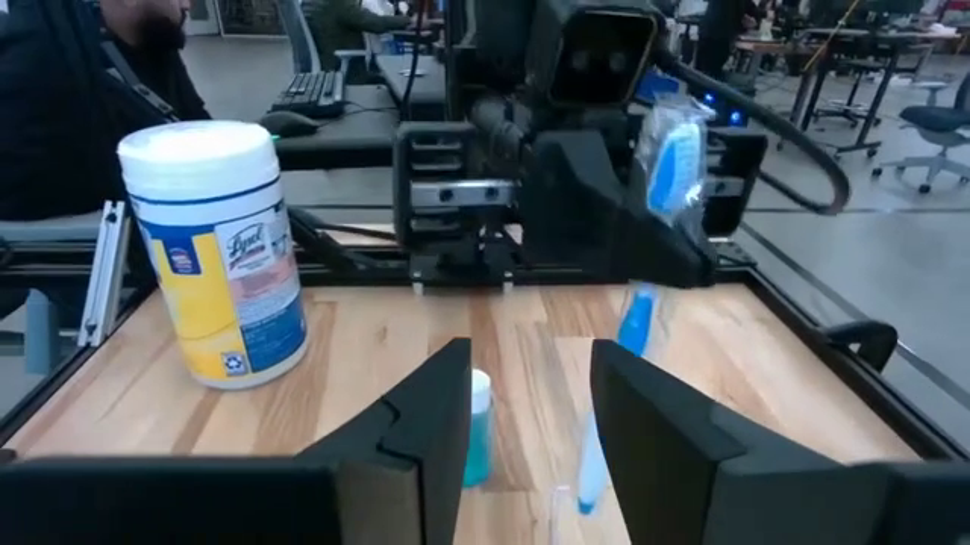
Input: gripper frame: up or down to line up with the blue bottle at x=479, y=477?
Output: down
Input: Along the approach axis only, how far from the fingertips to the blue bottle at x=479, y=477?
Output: about 0.189 meters
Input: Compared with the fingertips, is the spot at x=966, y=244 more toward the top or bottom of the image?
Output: top
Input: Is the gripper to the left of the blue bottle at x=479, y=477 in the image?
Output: no
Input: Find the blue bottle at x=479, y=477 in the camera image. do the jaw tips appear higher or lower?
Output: higher
